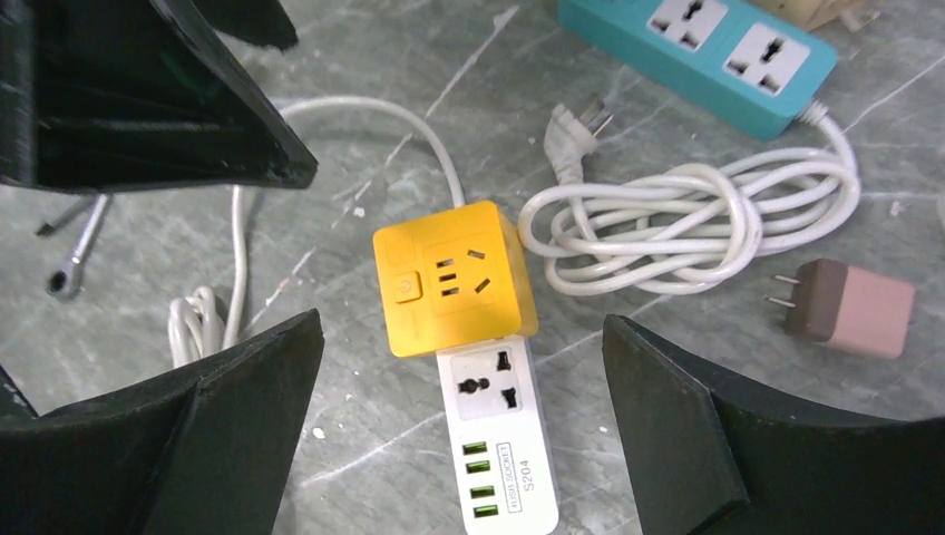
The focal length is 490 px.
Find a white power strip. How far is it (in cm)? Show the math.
Pixel: (487, 372)
Edge pixels: (452, 447), (545, 432)
Size in pixels = √((545 - 452)² + (447 - 432)²) = 94 px
Physical size ≈ 5.0 cm
Distance from the camera = focal length × physical size / size in pixels = 490 × 5.0 / 94 = 26.1 cm
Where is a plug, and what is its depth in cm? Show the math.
Pixel: (848, 303)
Edge pixels: (828, 345), (849, 266)
Size in pixels = √((849 - 828)² + (345 - 266)²) = 82 px
Physical size ≈ 4.1 cm
Distance from the camera = focal length × physical size / size in pixels = 490 × 4.1 / 82 = 24.5 cm
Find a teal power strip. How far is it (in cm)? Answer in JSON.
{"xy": [739, 61], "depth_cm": 26.4}
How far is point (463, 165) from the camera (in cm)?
31.4
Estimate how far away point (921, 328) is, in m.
0.25
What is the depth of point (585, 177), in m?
0.30
